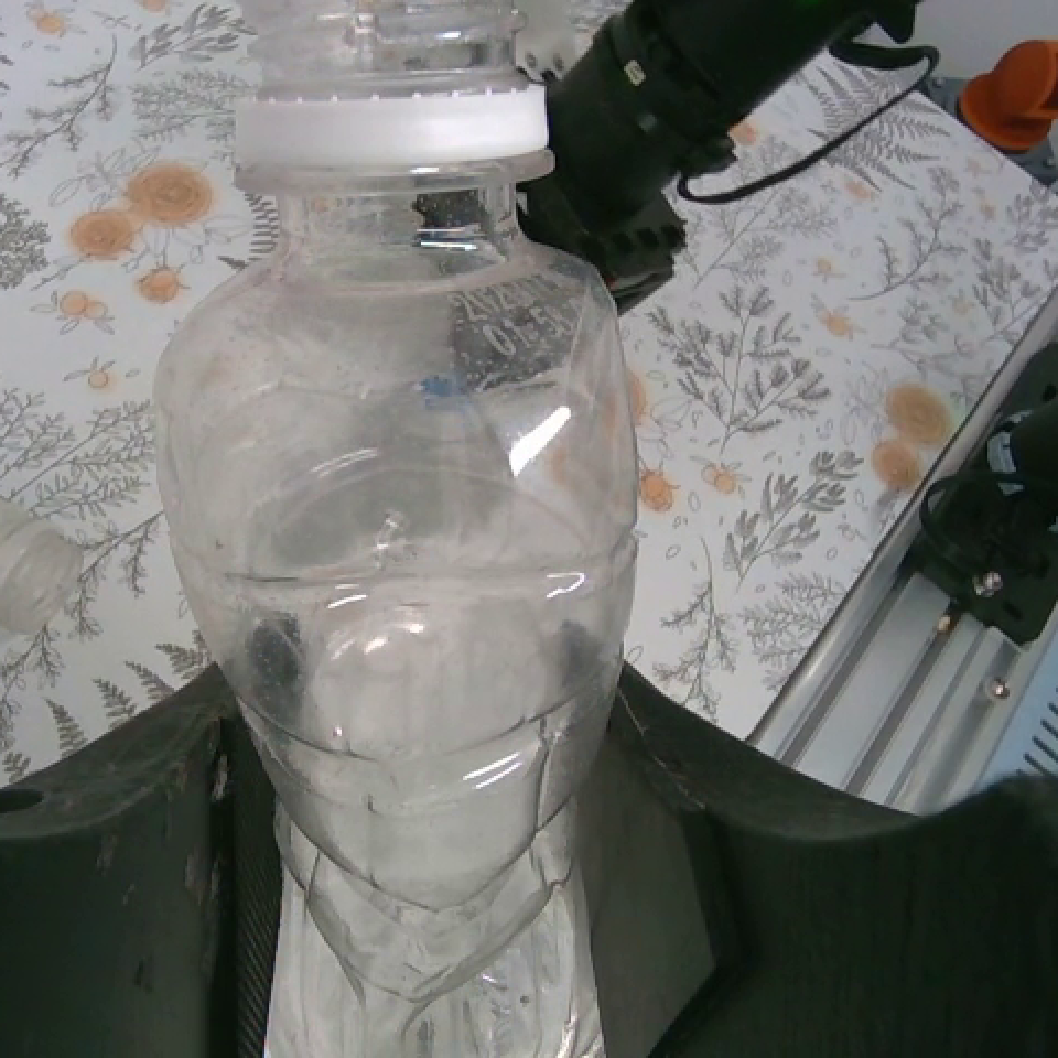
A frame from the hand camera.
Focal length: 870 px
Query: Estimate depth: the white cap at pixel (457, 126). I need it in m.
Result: About 0.076 m.
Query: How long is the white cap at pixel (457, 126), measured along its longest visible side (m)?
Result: About 0.030 m.
